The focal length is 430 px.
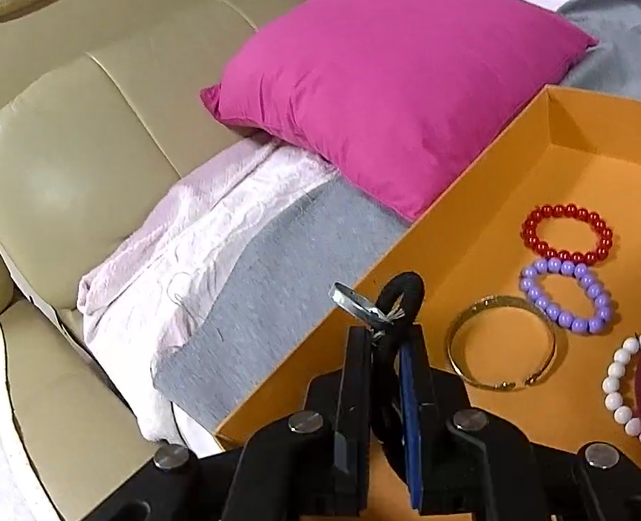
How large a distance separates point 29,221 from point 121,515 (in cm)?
50.8

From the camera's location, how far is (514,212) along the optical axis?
298 mm

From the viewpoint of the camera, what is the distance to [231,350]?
304 mm

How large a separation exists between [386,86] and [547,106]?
14.3cm

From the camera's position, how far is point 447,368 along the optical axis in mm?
227

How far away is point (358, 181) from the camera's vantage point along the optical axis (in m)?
0.337

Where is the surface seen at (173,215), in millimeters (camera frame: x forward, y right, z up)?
(474, -170, 49)

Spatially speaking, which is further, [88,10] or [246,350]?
[88,10]

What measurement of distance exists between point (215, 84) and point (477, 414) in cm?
56.5

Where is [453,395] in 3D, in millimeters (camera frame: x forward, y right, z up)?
(90, 29, -31)

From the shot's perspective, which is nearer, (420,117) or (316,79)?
(420,117)

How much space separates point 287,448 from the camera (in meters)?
0.074

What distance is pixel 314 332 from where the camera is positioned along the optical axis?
209 mm

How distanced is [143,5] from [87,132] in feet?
0.915

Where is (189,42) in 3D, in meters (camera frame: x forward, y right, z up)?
(0.546, -0.199, 0.307)

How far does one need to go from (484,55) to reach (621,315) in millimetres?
276

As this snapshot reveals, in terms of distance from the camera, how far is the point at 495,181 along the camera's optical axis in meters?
0.288

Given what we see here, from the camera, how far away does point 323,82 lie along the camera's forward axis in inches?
14.66

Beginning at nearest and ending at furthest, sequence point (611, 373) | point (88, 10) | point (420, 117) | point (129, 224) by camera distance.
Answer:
point (611, 373) < point (420, 117) < point (129, 224) < point (88, 10)

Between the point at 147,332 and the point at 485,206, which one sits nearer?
the point at 485,206

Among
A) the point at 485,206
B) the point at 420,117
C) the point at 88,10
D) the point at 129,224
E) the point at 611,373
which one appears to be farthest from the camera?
the point at 88,10

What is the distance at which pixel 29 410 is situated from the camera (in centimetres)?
30.9

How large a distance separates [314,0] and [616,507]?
0.571 m
